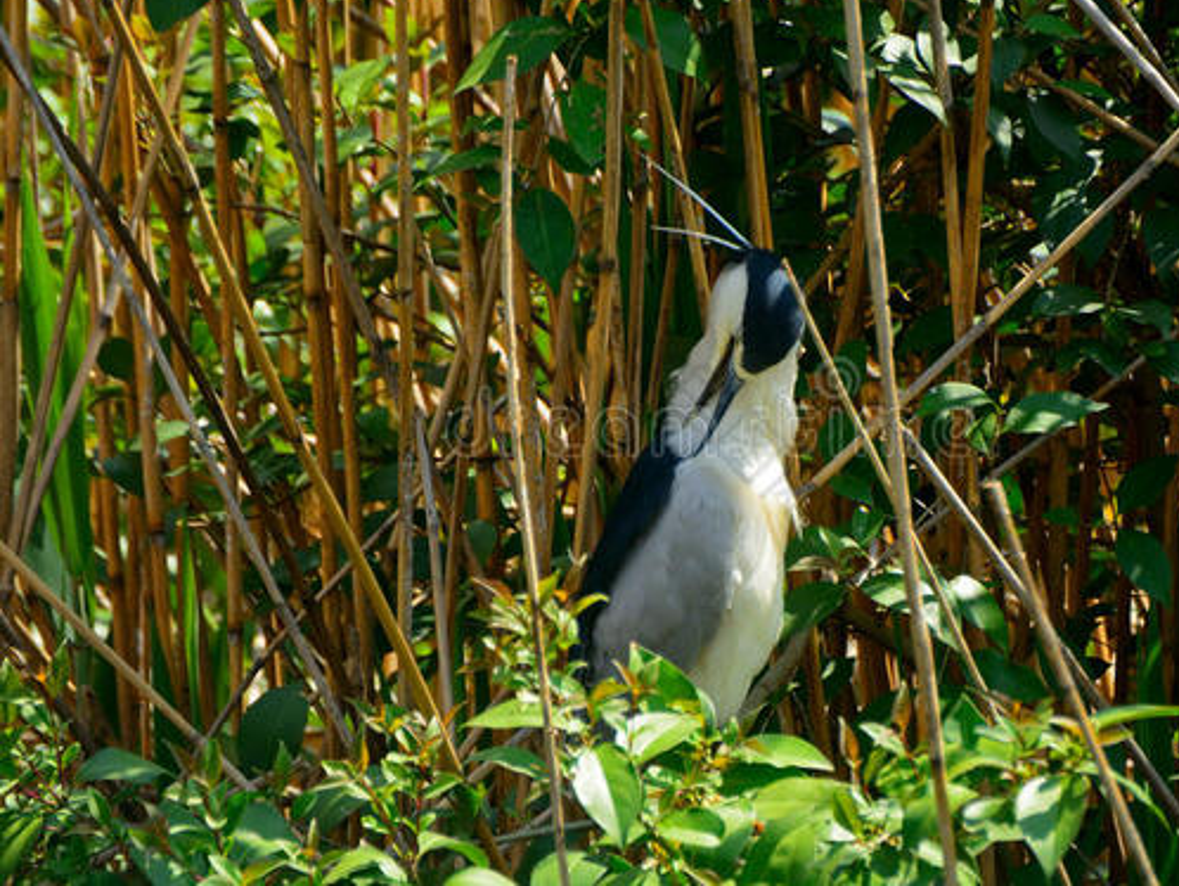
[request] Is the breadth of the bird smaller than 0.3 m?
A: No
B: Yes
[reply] B
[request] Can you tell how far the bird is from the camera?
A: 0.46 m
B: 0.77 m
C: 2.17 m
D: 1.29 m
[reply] C
